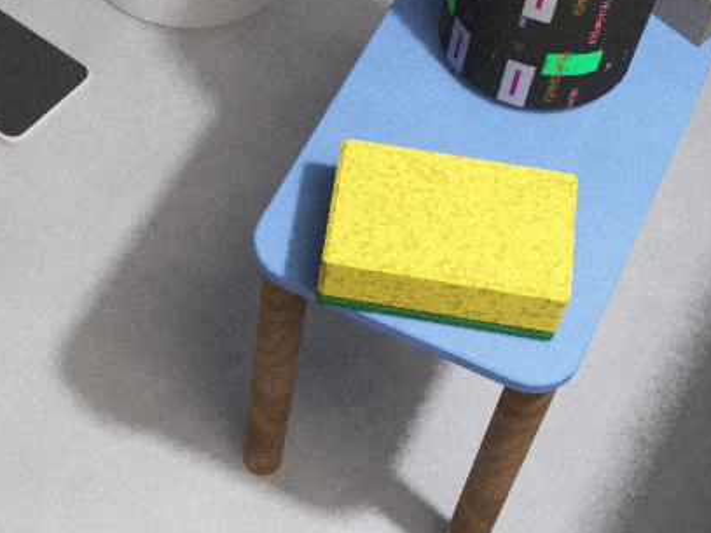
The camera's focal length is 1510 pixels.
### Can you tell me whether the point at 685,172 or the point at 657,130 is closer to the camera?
point at 657,130

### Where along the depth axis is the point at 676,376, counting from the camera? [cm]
85.8

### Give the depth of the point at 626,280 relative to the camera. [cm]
89.0

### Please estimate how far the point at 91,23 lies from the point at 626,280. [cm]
36.7

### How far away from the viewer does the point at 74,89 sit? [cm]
91.5

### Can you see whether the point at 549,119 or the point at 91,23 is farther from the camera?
point at 91,23

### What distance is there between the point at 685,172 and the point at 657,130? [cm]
27.7

